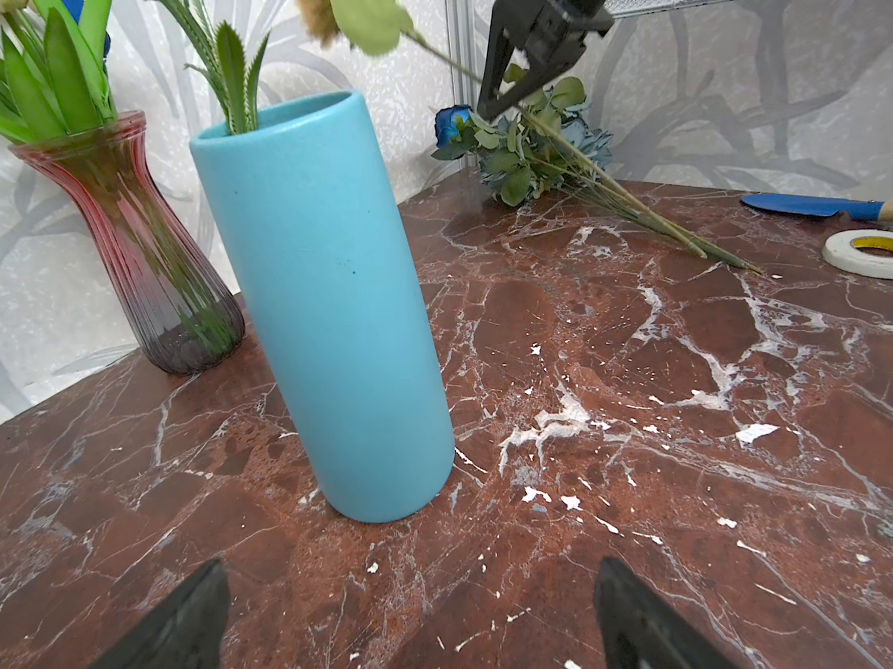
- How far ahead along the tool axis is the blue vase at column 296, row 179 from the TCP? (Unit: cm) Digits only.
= 9.6
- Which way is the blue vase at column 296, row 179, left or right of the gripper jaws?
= left
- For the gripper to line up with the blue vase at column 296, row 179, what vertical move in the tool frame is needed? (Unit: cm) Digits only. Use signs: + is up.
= 7.6
